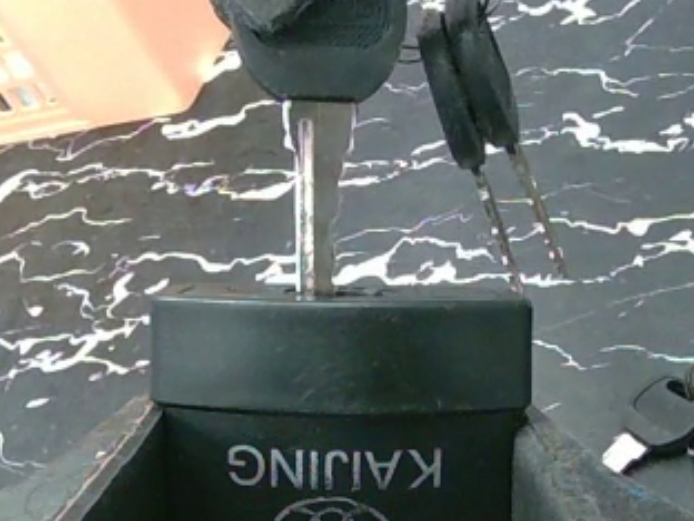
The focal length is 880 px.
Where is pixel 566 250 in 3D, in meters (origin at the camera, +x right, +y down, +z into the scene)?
(0.075, -0.003, 0.300)

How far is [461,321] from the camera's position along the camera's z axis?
12.1cm

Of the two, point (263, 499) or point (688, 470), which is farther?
point (688, 470)

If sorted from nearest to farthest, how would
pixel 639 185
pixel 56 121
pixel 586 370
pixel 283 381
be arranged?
pixel 283 381 → pixel 586 370 → pixel 639 185 → pixel 56 121

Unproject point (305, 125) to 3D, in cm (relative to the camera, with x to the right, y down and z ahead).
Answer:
(-0.6, -2.0, 13.3)

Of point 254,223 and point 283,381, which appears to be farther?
point 254,223

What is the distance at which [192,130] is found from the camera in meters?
0.456

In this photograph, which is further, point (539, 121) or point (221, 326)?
point (539, 121)

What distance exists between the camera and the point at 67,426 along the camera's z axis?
0.340 metres

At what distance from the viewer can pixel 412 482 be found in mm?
122

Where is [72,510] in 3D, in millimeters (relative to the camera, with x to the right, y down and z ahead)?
(-30, 27, 93)

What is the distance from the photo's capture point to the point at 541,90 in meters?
0.364

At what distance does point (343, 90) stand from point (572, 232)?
0.624 feet

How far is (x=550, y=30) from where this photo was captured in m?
0.389

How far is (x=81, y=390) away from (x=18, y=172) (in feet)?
0.652

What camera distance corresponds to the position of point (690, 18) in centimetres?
35.7

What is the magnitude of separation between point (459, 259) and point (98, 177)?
0.227m

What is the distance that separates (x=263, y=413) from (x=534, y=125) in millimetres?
255

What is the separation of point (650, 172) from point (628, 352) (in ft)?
0.256

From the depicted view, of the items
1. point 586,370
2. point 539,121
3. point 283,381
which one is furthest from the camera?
point 539,121

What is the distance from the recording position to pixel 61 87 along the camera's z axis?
483 millimetres

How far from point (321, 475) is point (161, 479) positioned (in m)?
0.024

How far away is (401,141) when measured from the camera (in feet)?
1.241
